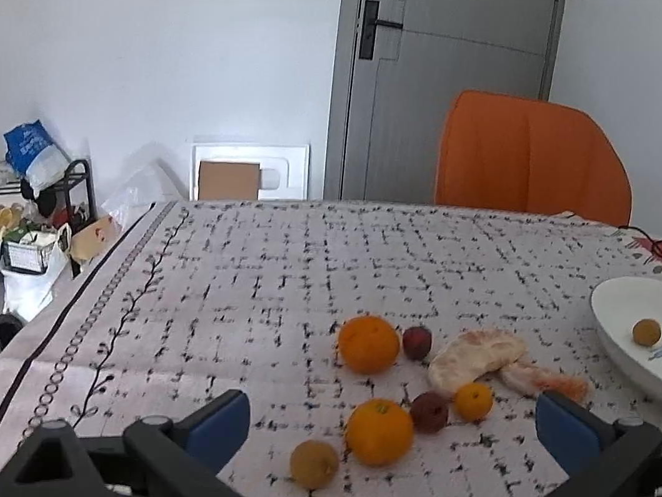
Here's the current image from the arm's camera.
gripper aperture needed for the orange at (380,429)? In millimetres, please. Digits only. 37
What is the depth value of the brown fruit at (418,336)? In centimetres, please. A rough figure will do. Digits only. 34
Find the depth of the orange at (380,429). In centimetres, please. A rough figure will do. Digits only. 25
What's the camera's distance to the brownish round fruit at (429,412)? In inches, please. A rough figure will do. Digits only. 11
